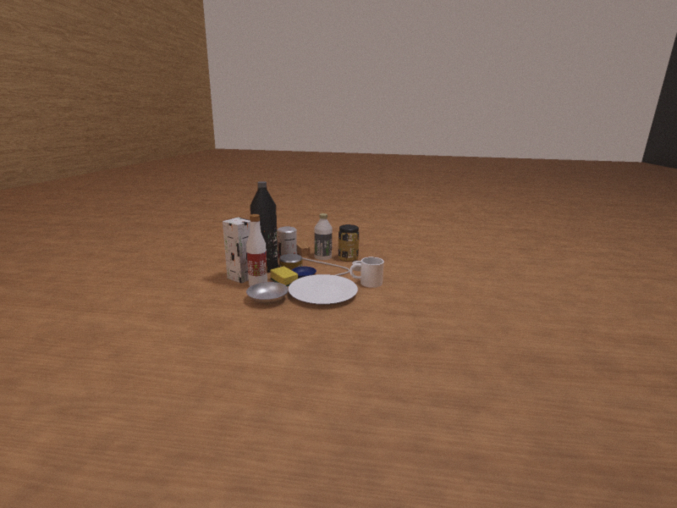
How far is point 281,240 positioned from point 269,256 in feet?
0.480

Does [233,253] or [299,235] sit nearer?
[233,253]

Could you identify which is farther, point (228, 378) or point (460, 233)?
point (460, 233)

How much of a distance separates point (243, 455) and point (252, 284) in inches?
26.45

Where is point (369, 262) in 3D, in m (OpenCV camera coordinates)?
(0.104, 0.030, 1.332)

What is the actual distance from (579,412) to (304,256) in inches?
40.70

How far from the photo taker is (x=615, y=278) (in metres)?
1.393

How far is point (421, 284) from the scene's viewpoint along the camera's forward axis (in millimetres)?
1314

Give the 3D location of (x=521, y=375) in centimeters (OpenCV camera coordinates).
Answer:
(40.2, 26.6, 86.5)

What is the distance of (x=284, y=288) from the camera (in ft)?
3.982

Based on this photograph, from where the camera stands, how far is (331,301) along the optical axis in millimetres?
1153

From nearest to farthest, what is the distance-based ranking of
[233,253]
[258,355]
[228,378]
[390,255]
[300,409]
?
[300,409]
[228,378]
[258,355]
[233,253]
[390,255]

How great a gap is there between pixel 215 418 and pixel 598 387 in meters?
0.783

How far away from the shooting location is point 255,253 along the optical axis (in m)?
1.229

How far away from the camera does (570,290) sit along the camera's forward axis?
4.236 ft

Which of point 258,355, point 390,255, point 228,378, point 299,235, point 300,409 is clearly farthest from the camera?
point 299,235

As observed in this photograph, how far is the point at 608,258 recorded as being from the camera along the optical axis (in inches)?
62.73

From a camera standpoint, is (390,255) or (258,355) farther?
(390,255)

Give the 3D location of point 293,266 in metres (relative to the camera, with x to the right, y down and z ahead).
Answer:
(-0.161, 0.044, 1.407)

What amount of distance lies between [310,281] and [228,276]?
27.7cm

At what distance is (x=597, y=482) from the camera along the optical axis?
0.615m

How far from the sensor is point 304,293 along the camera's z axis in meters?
1.226

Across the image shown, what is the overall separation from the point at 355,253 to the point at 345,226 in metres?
0.109
